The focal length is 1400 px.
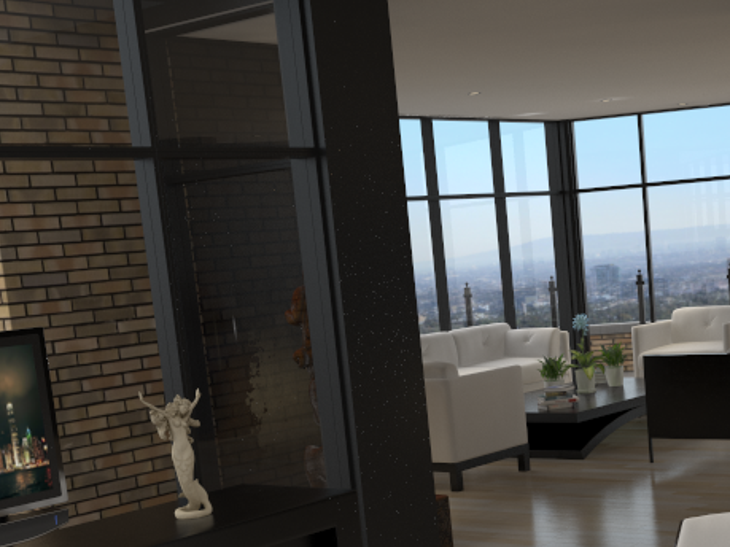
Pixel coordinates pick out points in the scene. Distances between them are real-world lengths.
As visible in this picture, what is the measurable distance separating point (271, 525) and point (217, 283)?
1278mm

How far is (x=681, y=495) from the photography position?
27.0 feet

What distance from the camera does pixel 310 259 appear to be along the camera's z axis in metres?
6.18

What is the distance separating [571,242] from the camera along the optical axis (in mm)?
14345

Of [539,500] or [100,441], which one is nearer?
[100,441]

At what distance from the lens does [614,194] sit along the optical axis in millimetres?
14305

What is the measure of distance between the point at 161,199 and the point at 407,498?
1.80 metres

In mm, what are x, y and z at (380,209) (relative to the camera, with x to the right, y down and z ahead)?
(75, -278, 6376)

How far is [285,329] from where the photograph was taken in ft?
19.8

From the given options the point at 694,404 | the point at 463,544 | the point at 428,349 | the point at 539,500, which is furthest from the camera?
the point at 428,349

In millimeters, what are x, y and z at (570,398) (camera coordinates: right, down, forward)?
(1498, 900, 10243)

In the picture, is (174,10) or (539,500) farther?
(539,500)

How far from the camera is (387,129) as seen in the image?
6.44m

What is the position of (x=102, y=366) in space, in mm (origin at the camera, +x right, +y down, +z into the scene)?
(-965, 352, 5360)

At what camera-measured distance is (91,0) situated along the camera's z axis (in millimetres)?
5465

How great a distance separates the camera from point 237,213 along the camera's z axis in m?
5.90

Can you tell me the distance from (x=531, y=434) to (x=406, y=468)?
420cm

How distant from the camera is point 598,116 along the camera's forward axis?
14.3 meters

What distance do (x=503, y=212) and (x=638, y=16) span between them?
582 centimetres

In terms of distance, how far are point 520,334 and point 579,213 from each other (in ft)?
6.86

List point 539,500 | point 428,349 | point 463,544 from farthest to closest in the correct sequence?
point 428,349 > point 539,500 > point 463,544

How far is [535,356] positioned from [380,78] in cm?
666
